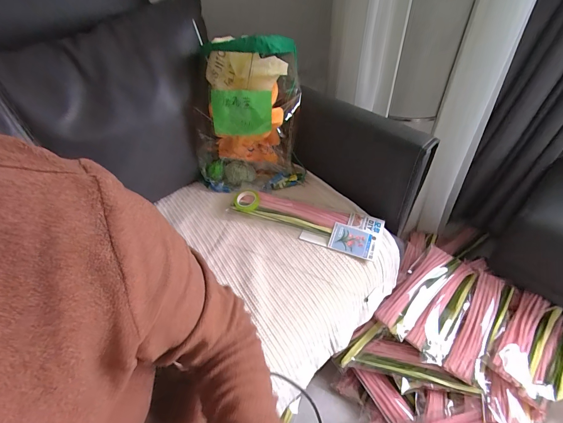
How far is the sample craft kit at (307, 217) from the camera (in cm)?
70.5
